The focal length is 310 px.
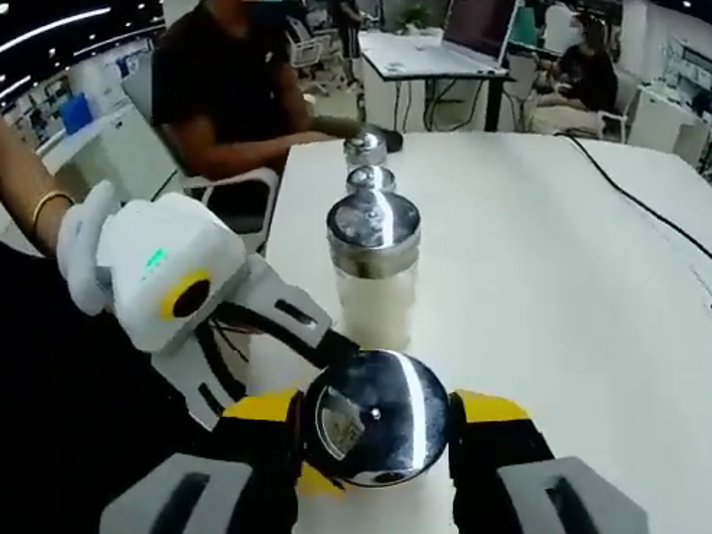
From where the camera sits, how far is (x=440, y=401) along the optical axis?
3.95 inches

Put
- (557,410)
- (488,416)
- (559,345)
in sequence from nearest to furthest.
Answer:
(488,416) → (557,410) → (559,345)

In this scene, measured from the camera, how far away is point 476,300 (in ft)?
0.879

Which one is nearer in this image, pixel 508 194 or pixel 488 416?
pixel 488 416

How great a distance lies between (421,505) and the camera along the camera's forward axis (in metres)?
0.156

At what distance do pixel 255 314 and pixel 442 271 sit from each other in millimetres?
195

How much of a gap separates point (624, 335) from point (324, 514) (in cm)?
31.3

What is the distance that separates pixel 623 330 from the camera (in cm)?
21.5

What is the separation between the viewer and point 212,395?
142mm

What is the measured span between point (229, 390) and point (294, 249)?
20.9cm

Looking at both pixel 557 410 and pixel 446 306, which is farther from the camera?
pixel 446 306

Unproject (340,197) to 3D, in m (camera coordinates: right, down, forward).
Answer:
(-0.021, -0.093, 0.399)

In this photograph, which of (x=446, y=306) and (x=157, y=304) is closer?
(x=157, y=304)

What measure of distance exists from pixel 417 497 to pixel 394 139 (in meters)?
0.485

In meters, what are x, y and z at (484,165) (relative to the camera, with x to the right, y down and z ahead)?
(0.201, -0.160, 0.431)

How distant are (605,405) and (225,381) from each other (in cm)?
29.0

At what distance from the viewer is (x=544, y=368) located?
211 millimetres

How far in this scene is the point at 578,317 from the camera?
0.236 metres

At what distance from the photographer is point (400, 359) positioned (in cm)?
11.3

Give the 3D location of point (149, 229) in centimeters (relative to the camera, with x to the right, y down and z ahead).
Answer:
(-8.3, -1.4, 10.1)

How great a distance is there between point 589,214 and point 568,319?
0.204 meters

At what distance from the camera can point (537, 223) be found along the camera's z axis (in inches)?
13.05

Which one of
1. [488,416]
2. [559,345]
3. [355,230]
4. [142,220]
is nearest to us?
[488,416]
